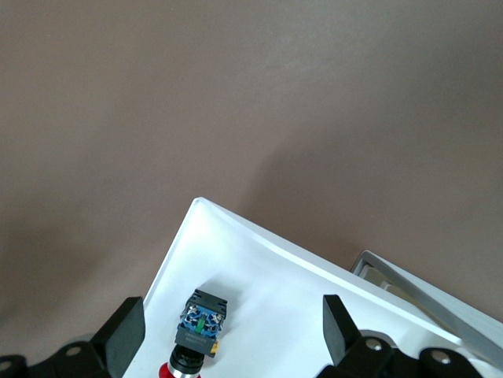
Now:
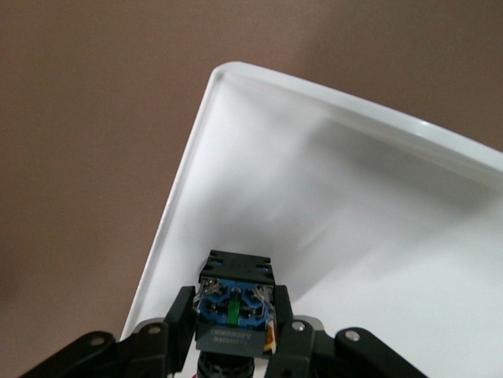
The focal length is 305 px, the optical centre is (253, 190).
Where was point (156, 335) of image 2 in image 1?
on the gripper
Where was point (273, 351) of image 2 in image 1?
[217, 355]
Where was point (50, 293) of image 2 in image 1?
[71, 312]
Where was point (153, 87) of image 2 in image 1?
[167, 175]
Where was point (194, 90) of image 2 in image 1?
[194, 180]
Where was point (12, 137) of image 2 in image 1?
[67, 198]
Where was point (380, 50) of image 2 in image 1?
[319, 165]
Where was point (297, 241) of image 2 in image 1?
[241, 288]
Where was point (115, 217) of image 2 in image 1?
[128, 260]
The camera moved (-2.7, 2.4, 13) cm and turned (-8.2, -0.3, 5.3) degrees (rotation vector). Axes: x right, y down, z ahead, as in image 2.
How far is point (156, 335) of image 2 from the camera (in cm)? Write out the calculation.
In image 1: it moves with the camera, so can't triangulate
Depth by eye ≈ 11.2 cm
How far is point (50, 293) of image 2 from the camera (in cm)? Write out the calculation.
In image 1: (71, 312)
Lens distortion: small
Without the rotation = (71, 312) rotated by (8.2, 0.3, -5.3) degrees = (91, 279)
Shift in x = 91 - 50 = 41 px
Pixels from centre = 91 - 253 = -162 px
Depth = (focal length · move right - pixels from centre · move ahead) / shift = (305 · (-2.7) - (-162) · 13) / 41 = (-823.5 - (-2106)) / 41 = 1282.5 / 41 = 31.3 cm
